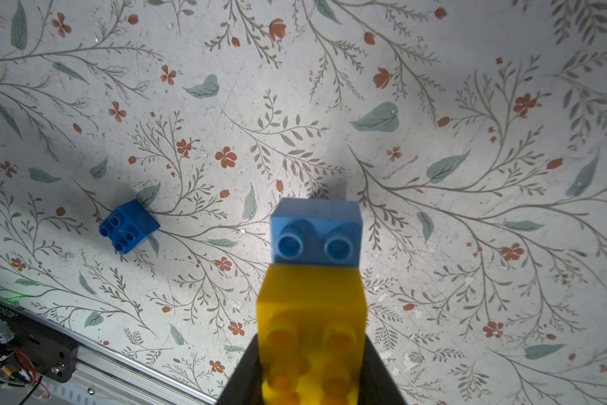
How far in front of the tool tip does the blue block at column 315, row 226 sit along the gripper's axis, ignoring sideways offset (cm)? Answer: 1
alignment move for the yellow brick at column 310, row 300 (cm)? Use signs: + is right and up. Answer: [+0, +3]
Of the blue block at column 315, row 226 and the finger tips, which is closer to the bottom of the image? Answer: the finger tips
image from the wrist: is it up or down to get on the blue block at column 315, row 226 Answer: up
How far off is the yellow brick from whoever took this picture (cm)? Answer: 7
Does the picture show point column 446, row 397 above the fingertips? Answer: no
